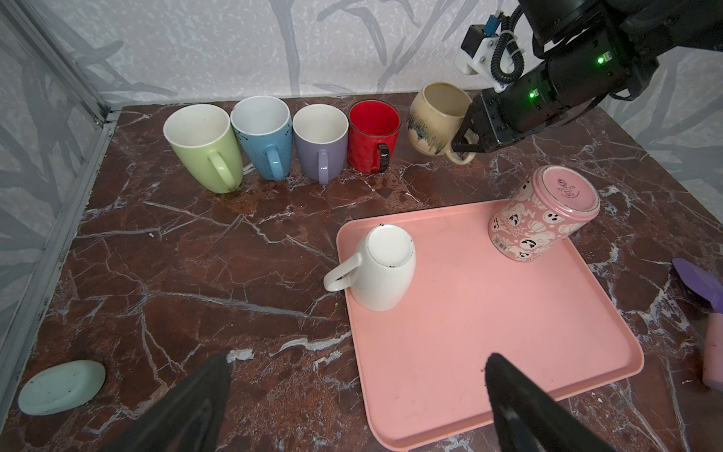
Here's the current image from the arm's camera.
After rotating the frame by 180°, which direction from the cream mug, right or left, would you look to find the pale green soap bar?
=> Right
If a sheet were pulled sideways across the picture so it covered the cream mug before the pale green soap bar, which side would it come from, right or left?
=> Right
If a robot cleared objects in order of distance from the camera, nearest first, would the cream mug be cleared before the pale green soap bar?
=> No
